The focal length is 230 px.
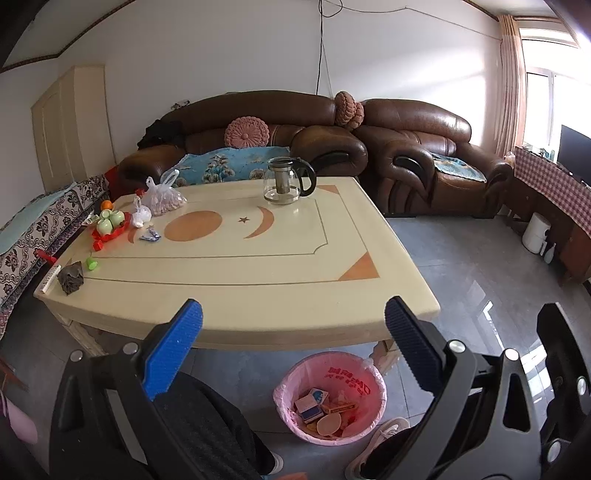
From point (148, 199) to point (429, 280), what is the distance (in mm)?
1412

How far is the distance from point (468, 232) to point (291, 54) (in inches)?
87.23

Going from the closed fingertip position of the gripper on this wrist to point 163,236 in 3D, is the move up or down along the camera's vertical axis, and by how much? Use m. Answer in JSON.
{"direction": "up", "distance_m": 0.040}

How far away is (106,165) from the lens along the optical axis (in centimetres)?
197.0

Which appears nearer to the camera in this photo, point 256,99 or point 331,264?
point 331,264

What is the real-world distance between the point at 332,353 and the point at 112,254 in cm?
74.2

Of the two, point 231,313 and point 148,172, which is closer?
point 231,313

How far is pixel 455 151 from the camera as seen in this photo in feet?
5.788

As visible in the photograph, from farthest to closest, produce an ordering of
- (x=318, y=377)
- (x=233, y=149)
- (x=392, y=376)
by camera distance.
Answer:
(x=233, y=149), (x=392, y=376), (x=318, y=377)

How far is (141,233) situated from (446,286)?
4.737 ft

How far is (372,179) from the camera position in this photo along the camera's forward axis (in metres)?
1.548

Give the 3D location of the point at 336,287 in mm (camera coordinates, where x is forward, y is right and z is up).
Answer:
(473, 87, -106)

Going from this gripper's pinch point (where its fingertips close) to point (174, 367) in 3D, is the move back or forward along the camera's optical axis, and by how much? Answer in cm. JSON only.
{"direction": "back", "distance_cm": 5.3}

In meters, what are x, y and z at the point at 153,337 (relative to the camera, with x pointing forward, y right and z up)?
(0.075, -0.060, -0.042)

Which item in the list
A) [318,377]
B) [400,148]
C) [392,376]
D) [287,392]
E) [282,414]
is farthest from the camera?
[400,148]

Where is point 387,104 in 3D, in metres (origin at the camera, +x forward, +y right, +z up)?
(1.722, 0.849, 1.238)

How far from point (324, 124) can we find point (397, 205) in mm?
918

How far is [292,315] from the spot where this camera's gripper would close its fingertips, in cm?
30.5

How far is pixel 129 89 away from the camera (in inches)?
63.27

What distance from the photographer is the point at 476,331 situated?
29.85 inches

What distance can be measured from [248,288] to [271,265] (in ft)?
0.289

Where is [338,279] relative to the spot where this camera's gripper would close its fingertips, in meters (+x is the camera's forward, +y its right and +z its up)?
(0.360, 0.095, -0.058)

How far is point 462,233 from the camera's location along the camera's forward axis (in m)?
1.442

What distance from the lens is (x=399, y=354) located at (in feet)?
1.719

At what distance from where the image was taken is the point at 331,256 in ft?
1.834

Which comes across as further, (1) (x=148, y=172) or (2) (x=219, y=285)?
(1) (x=148, y=172)

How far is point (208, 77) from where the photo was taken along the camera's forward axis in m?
1.688
